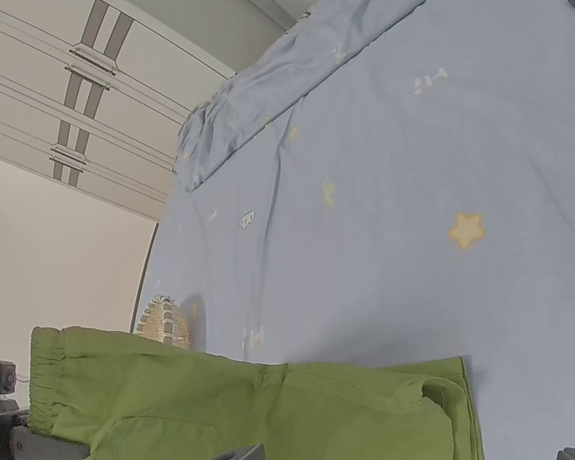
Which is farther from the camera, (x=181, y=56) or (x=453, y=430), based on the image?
(x=181, y=56)

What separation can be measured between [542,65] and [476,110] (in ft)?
0.293

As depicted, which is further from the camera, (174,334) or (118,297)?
(118,297)

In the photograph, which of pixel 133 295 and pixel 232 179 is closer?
pixel 232 179

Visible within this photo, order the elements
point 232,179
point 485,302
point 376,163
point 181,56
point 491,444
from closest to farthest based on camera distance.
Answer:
point 491,444 < point 485,302 < point 376,163 < point 232,179 < point 181,56

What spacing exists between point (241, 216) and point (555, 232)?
22.34 inches

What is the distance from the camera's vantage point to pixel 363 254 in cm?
34.4

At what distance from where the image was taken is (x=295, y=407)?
30.9 centimetres

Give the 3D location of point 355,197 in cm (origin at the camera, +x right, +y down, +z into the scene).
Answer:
(8.2, -4.2, 39.8)

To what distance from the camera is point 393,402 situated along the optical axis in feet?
0.719

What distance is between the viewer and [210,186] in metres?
0.978

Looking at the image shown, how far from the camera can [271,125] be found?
768 millimetres

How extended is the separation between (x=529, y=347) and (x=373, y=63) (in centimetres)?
51.8

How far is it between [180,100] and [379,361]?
1563 mm

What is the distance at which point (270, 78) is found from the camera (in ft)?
2.587

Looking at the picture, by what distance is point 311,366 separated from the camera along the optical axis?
31.3 cm

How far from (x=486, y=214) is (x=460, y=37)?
0.298 meters

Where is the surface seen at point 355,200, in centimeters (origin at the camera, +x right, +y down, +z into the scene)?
(8.2, -3.7, 39.5)

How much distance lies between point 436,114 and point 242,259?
395 mm

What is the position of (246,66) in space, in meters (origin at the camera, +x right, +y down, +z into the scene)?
(-0.205, -0.700, 1.388)

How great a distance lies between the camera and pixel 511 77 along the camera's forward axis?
0.911 feet

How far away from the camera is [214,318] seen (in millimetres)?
597

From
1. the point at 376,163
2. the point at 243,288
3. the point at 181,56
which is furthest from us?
the point at 181,56
